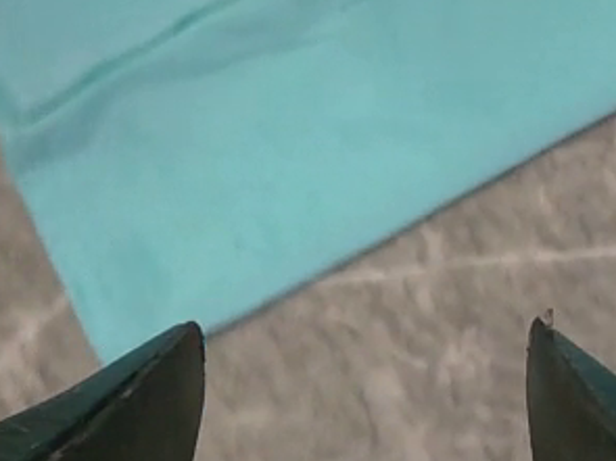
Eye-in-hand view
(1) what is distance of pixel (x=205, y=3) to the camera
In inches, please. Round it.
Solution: 13
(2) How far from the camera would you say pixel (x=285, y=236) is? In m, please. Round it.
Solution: 0.33
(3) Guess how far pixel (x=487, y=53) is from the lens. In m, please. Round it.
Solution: 0.32
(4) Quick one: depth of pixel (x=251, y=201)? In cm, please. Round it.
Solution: 34
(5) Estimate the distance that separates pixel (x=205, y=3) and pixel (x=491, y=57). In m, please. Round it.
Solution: 0.12
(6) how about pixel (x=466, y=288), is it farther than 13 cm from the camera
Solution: yes
